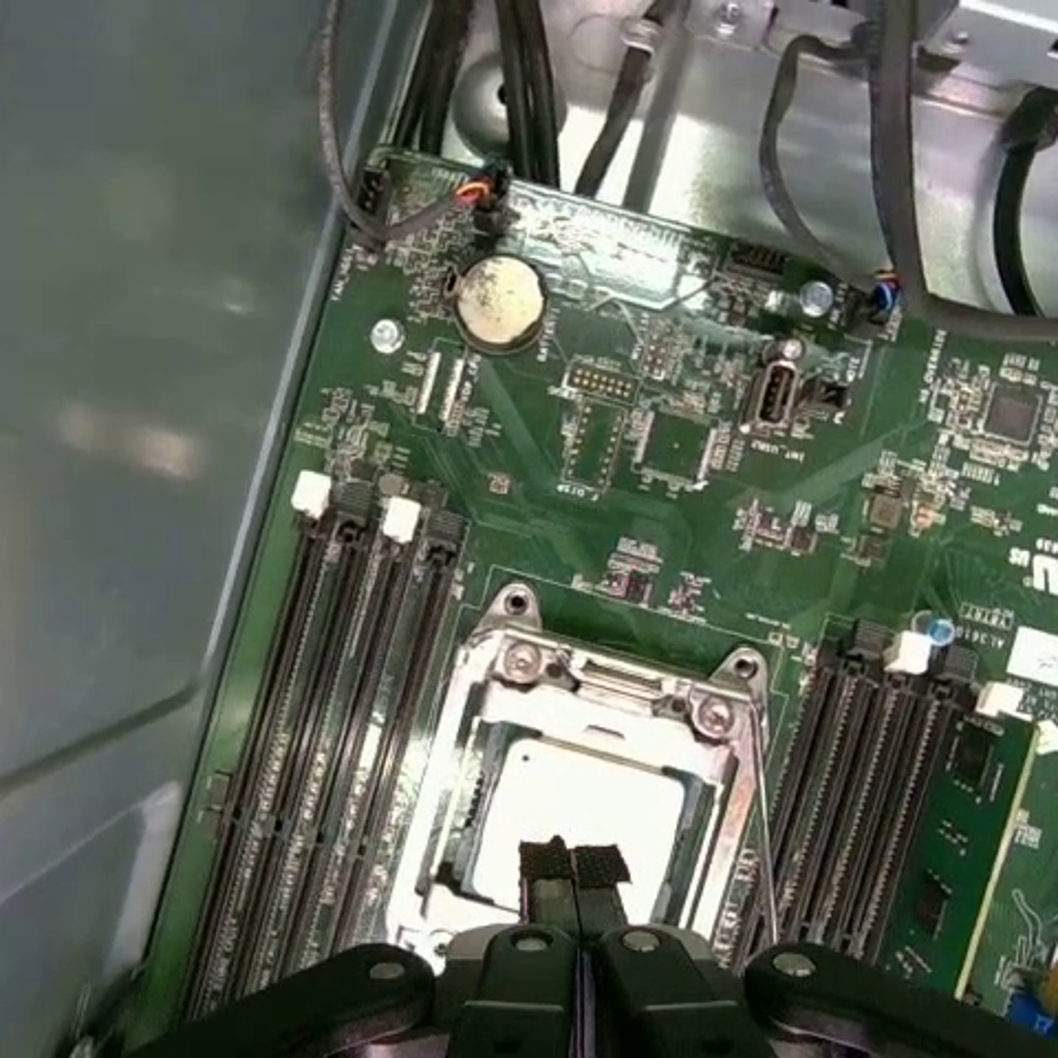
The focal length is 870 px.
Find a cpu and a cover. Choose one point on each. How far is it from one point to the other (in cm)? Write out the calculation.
Cpu: pixel (583, 801), depth: about 19.8 cm
Cover: pixel (589, 664), depth: about 19.9 cm
Difference across the image: about 3.1 cm
Depth difference = 19.9 - 19.8 = 0.1 cm
Distance = sqrt(difference across the image^2 + depth difference^2) = sqrt(3.1^2 + 0.1^2) = 3.1 cm
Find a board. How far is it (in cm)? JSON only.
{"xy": [695, 463], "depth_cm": 20.4}
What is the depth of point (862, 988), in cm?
9.9
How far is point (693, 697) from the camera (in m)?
0.199
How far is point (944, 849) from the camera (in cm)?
18.8
